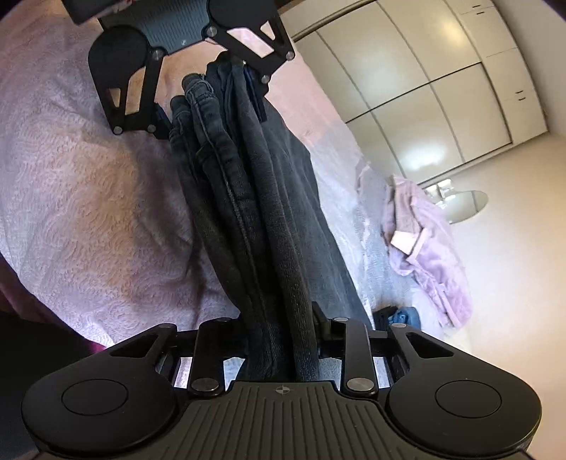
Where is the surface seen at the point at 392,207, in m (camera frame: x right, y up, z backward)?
(0.477, 0.141, -1.021)

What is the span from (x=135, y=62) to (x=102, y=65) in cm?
2.3

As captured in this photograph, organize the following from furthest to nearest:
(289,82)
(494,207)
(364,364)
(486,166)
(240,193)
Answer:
1. (486,166)
2. (494,207)
3. (289,82)
4. (240,193)
5. (364,364)

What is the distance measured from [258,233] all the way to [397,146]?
7.530 ft

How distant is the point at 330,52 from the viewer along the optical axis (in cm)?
169.7

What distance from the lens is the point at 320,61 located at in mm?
1757

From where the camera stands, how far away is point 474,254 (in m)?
1.25

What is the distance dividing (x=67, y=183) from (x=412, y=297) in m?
0.85

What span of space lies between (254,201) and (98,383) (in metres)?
0.09

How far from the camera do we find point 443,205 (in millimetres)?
1798

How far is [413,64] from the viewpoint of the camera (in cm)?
155.9

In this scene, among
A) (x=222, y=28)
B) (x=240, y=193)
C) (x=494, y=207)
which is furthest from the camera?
(x=494, y=207)

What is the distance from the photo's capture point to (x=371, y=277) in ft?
1.86

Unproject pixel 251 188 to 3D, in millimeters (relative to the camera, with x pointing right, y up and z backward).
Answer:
(-11, 21, -105)

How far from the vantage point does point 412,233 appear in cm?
77.0

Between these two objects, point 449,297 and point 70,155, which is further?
point 449,297

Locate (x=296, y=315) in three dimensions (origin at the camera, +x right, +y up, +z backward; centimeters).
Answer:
(0.6, -2.6, -8.9)

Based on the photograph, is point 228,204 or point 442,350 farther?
point 228,204

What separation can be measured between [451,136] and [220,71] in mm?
2390

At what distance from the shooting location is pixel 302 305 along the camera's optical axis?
91 millimetres

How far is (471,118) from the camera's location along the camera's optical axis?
63.95 inches

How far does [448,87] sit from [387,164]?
93.3 cm

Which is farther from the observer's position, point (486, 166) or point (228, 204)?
point (486, 166)
